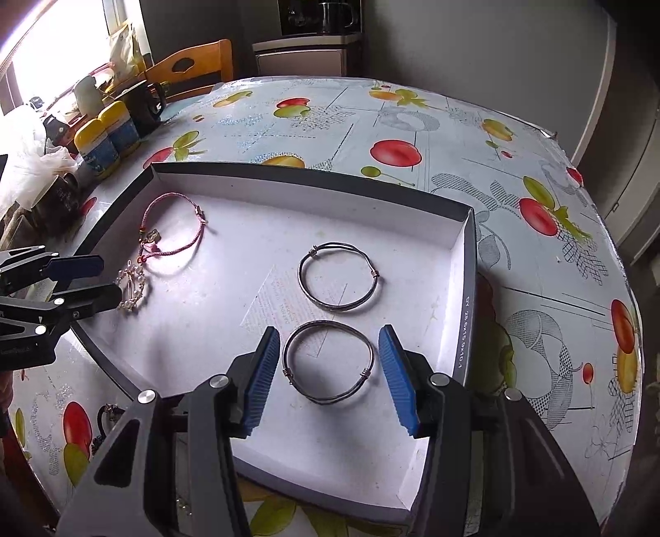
From where this photo was taken, how far away is the point at <461, 79>, in inches?
=> 32.6
Can you tell how far the point at <383, 155> is from the camera, in inches?
=> 9.4
From the camera's point of view, how much farther is the point at <181, 366> than the point at <430, 402>, in inches?
=> 2.5
Compute the depth of the point at <437, 181> in camera coordinates. (Unit: inches)
=> 8.4
Tell me the distance between the camera and the point at <492, 388>. (Unit: inches)
=> 4.5
Find the distance between the point at <383, 155> and the point at <437, 181>. (Unit: inches)
=> 2.5
How far does the camera sit from the point at <413, 341>, in inches?
=> 5.3
How far is the point at <413, 341> located from the point at <461, 79>, in inches?
=> 52.1
